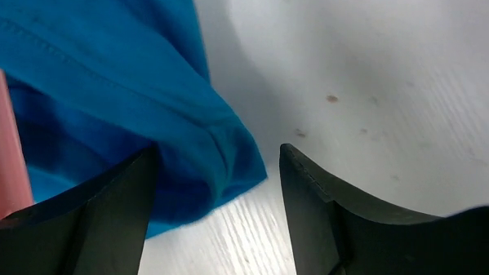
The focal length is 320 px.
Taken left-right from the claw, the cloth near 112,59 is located 41 mm to the left.
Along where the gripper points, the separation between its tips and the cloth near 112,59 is 16 mm.
